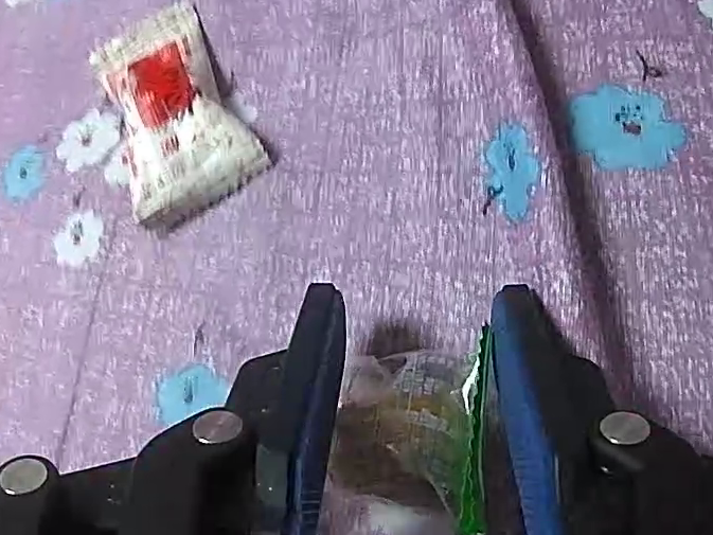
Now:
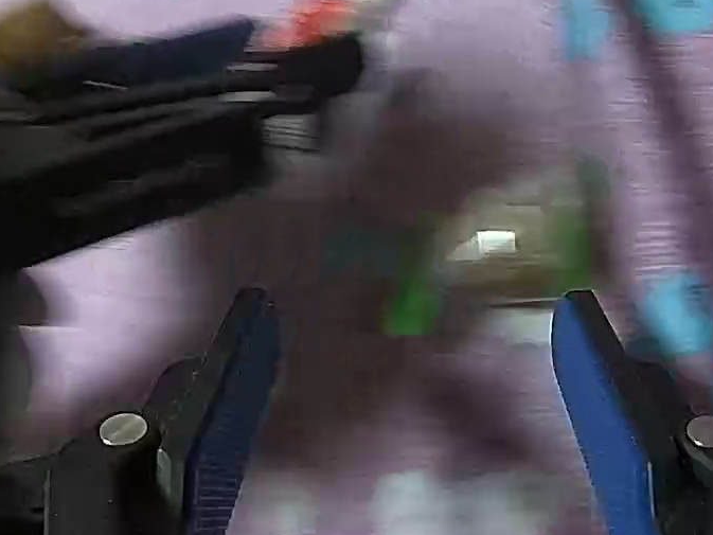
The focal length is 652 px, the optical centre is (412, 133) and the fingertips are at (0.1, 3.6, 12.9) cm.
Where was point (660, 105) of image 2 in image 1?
[588, 263]
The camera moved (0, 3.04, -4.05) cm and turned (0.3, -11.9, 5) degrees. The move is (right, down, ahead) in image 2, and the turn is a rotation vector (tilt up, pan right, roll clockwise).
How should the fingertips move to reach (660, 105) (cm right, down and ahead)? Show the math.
Same point in image 1: (588, 263)
Lens distortion: small
Without the rotation = (588, 263) rotated by (-0.3, 11.9, -5) degrees = (757, 254)
Parallax in y = 254 - 105 = 149 px
Pixels from centre = 254 - 133 = 121 px
Depth = (focal length * move down - pixels from centre * move ahead) / parallax = (652 * 3.04 - 121 * (-4.05)) / 149 = (1982.08 - (-490.05)) / 149 = 2472.13 / 149 = 16.6 cm
Right of the camera ~ 6.7 cm
Down from the camera ~ -0.8 cm
From the fingertips = (right, down, depth) - fingertips = (6.7, -0.8, 16.6) - (0.1, 3.6, 12.9) = (6.6, -4.4, 3.7) cm
If I closed now, would that point be between the fingertips? no
